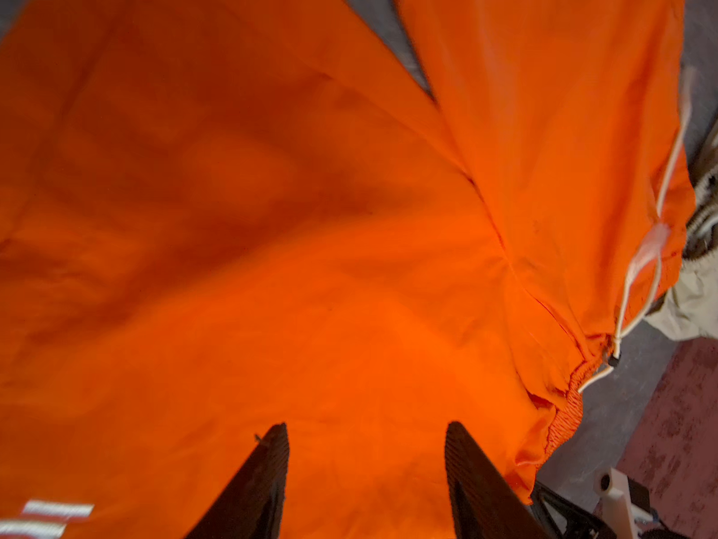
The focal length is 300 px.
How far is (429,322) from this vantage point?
8.48 inches

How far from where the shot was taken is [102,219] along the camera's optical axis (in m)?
0.128

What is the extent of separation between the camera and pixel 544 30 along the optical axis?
0.660 feet

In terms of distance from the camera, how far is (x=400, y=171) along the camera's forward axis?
0.574 feet

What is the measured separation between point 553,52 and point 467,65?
9.0 centimetres

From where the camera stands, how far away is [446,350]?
0.757ft

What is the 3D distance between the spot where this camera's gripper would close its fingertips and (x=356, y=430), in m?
0.136

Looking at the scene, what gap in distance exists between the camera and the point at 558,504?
0.355 meters

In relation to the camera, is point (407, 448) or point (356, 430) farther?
point (407, 448)

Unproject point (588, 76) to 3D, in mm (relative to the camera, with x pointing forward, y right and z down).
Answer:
(233, 182, -142)

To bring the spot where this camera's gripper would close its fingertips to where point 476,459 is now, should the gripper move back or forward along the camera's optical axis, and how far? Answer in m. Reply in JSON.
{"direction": "back", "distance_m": 0.019}

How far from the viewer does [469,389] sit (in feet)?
0.844

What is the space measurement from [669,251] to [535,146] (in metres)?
0.244

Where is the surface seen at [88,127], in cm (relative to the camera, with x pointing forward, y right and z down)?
(12.0, -10.5, -5.1)

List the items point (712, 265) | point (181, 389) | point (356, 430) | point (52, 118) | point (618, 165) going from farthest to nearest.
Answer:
point (712, 265)
point (618, 165)
point (356, 430)
point (181, 389)
point (52, 118)

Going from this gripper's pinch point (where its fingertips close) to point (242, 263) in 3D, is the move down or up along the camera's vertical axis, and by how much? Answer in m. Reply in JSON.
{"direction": "up", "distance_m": 0.053}

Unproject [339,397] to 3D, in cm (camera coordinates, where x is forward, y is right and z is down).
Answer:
(20.3, -1.2, 8.0)

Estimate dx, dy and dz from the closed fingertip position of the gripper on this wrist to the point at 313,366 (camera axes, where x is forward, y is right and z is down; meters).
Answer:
(0.093, -0.029, 0.006)

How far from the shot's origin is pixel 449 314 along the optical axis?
0.720 ft

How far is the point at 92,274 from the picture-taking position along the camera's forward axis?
0.130 m

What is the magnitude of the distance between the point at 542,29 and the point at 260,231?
0.225 metres

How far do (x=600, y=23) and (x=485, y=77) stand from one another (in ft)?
0.457

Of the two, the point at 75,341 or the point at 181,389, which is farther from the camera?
the point at 181,389

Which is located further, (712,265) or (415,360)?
(712,265)

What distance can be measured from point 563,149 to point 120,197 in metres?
0.293

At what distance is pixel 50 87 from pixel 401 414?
25.2 cm

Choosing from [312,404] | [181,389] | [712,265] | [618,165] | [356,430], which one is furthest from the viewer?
[712,265]
